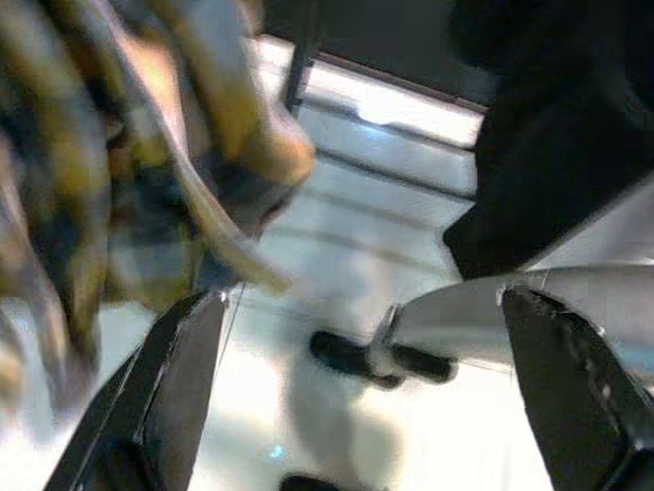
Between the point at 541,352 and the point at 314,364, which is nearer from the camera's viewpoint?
the point at 541,352

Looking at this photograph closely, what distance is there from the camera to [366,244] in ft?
3.053

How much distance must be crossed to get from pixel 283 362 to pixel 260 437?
12.7 centimetres

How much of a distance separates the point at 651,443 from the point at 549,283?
326mm

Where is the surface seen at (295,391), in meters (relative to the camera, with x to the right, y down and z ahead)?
(-0.055, 0.251, 0.808)

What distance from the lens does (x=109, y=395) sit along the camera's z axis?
76 millimetres

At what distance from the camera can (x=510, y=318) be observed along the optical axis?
0.112 meters

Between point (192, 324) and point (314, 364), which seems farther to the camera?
point (314, 364)

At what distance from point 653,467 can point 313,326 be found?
0.798 m

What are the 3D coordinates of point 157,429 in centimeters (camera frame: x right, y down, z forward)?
(-2.6, 2.9, 7.3)

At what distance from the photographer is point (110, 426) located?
0.069 metres

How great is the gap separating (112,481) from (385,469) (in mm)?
817

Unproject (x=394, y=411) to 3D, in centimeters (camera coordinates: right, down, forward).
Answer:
(11.9, 29.5, 82.9)

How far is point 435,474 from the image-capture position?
2.652ft

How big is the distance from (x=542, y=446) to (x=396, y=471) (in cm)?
78.8

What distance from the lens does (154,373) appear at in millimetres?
77

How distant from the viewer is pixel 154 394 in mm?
73

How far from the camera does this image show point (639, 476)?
6.7 centimetres

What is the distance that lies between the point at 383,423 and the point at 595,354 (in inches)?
31.37

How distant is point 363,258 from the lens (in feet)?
3.016
